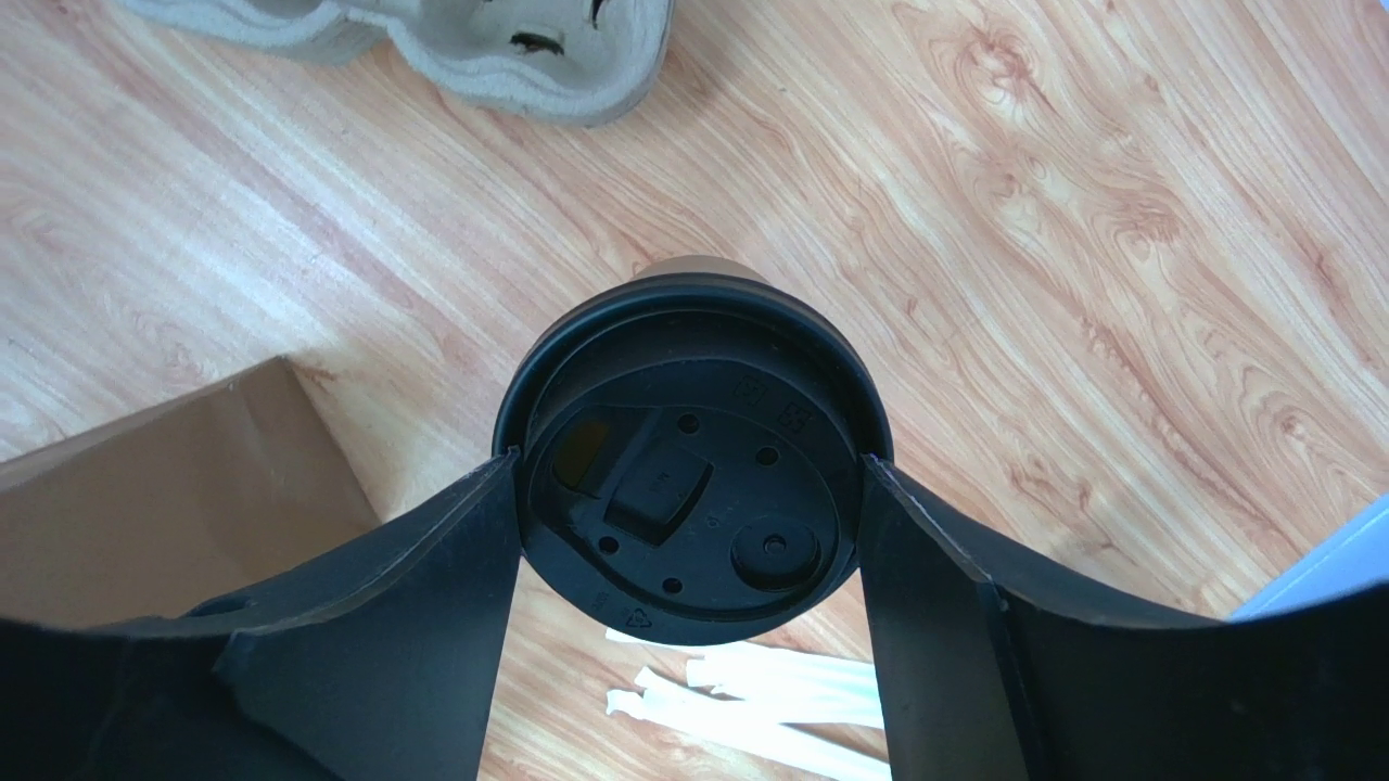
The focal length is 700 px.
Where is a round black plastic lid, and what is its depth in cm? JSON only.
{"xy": [691, 419], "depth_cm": 13.6}
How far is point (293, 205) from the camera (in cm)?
34.0
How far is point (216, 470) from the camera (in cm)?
28.8
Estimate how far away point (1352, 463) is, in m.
0.416
